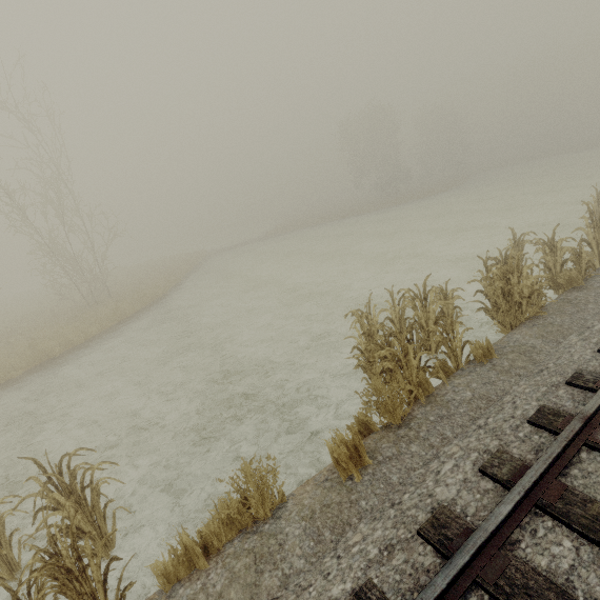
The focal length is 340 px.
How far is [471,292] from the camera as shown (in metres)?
10.7

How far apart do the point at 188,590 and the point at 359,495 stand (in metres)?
1.98

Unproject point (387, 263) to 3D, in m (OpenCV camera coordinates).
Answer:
(4.32, -1.80, 16.54)

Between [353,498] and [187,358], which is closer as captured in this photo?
[353,498]

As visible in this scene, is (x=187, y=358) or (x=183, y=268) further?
(x=183, y=268)

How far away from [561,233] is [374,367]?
1298 centimetres

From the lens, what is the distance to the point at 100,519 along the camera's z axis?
4647 mm

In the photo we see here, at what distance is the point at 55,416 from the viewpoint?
9559 mm

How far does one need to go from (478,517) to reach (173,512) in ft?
14.7

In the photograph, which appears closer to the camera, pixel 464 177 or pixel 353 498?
pixel 353 498

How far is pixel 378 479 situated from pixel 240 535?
1.73 m

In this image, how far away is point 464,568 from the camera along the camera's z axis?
106 inches

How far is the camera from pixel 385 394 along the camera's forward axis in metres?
4.78

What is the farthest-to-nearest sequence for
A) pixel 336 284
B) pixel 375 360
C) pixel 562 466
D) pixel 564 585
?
pixel 336 284 → pixel 375 360 → pixel 562 466 → pixel 564 585

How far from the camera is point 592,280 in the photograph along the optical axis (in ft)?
25.0

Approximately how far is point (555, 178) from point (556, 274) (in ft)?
91.2

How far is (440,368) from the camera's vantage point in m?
6.17

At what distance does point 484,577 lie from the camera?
2.72 meters

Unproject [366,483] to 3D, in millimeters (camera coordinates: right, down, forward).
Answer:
(794, 2175, 4051)

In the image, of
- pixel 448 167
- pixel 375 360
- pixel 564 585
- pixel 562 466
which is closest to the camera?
pixel 564 585

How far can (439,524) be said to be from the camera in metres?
3.19
